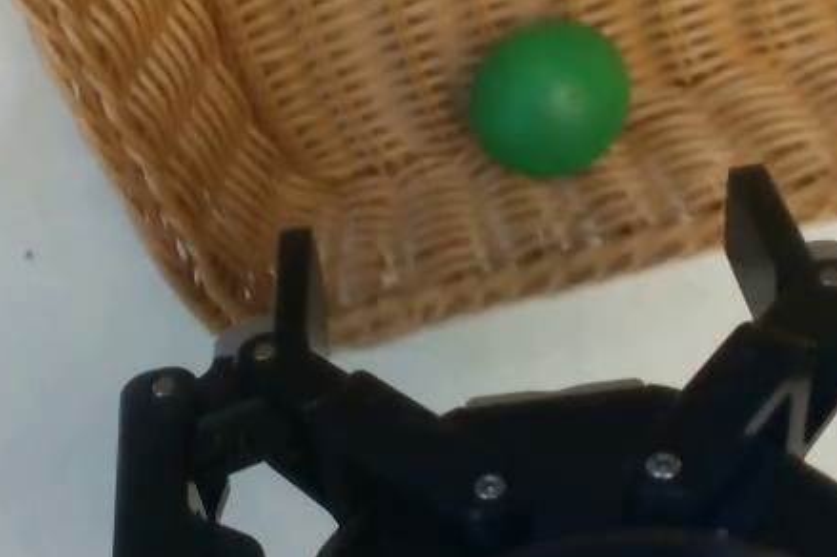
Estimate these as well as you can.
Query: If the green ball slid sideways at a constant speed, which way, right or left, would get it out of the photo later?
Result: left
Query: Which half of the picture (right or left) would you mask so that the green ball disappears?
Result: right
